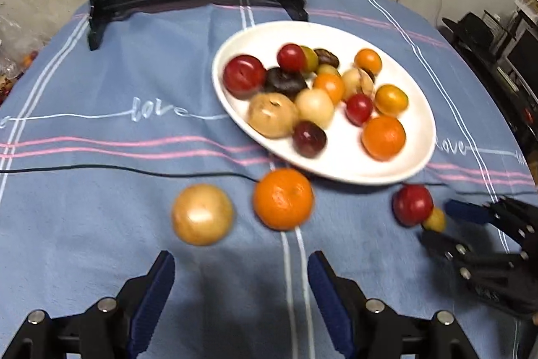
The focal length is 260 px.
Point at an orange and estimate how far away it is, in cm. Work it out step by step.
Position in the image: (284, 198)
Endpoints: (261, 221), (307, 178)
Apparent size = sqrt((307 - 261)^2 + (221 - 178)^2) = 63 px
Physical size: about 4.6 cm
Distance from the camera = focal length * physical size / apparent size = 260 * 4.6 / 63 = 19.0 cm
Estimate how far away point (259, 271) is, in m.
0.185
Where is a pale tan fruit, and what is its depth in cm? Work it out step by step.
Position in the image: (203, 214)
Endpoints: (171, 217), (235, 212)
Apparent size = sqrt((235 - 171)^2 + (217 - 212)^2) = 64 px
Physical size: about 4.6 cm
Distance from the camera = focal length * physical size / apparent size = 260 * 4.6 / 64 = 18.7 cm
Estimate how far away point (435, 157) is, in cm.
24.3
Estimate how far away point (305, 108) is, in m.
0.218
